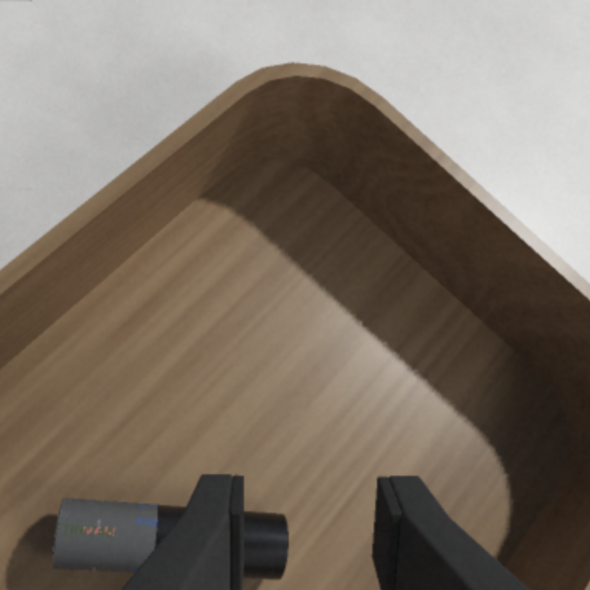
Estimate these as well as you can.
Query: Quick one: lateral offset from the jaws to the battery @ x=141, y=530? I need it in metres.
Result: Close to 0.046 m left.
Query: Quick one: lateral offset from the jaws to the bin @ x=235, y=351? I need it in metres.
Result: Close to 0.020 m left.
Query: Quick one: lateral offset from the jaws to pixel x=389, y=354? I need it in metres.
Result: Close to 0.039 m right.
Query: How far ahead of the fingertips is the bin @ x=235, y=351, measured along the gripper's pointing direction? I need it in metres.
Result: The bin @ x=235, y=351 is 0.106 m ahead.
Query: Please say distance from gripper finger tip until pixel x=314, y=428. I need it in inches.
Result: Around 3.9 in, I'd say.
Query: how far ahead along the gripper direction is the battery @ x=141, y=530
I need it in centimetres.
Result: 4.6 cm ahead.
